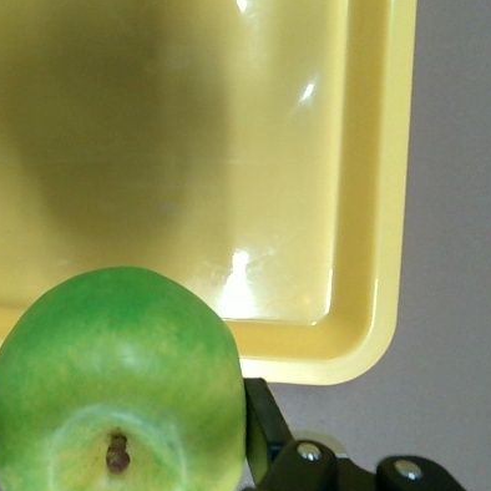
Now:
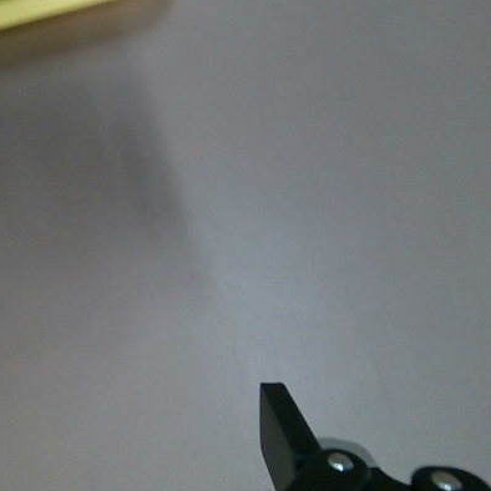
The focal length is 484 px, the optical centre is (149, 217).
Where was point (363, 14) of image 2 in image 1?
out of view
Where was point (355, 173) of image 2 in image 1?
out of view
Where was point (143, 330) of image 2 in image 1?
out of view
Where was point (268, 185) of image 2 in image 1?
out of view
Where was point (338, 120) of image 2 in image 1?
out of view
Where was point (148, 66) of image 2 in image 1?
[306, 436]
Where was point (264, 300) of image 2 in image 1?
out of view
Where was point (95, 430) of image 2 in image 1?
out of view
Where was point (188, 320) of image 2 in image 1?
out of view
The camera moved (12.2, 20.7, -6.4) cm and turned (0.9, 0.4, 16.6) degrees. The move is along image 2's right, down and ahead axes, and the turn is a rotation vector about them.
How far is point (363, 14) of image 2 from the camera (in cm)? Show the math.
In image 1: out of view, so can't triangulate
Depth by eye ≈ 33.4 cm
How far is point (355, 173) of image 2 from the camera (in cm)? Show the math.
In image 1: out of view, so can't triangulate
Depth by eye ≈ 33.8 cm
